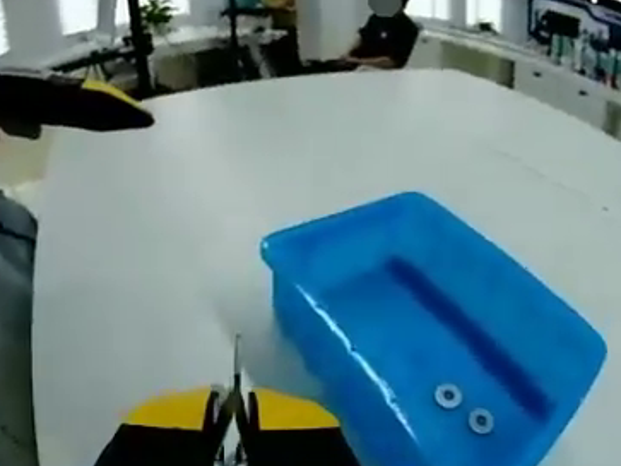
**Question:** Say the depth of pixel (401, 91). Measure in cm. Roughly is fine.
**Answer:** 72 cm

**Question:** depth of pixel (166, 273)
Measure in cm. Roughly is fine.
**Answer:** 24 cm

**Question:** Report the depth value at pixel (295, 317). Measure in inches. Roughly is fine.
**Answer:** 7 in

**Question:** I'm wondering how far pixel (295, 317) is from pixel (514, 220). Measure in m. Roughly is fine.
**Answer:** 0.26 m

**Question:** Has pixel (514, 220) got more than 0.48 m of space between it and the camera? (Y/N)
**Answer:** N

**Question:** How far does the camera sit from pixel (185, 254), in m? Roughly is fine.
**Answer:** 0.26 m

